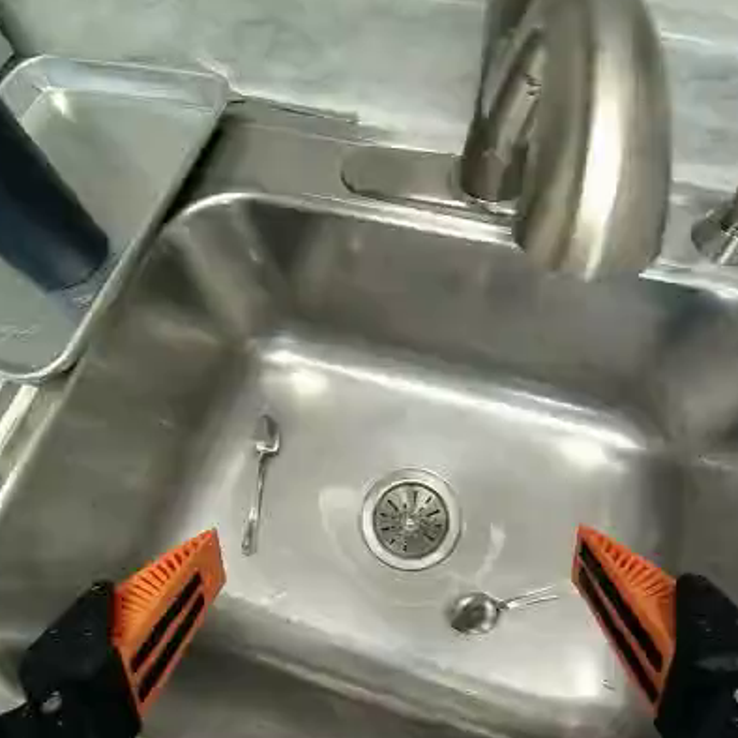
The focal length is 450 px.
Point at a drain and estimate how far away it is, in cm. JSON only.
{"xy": [413, 519], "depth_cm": 50.1}
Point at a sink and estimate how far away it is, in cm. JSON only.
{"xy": [546, 420], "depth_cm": 52.0}
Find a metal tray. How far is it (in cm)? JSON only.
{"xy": [124, 126], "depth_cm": 42.9}
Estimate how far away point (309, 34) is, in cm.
37.9
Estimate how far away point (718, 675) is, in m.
0.11
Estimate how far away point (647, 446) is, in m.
0.49
